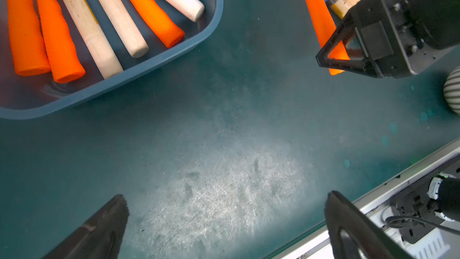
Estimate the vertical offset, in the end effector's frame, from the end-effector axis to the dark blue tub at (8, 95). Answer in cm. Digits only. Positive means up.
1.3
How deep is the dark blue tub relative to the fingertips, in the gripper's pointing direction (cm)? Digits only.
10.0
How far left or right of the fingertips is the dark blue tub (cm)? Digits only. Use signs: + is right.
-19.9
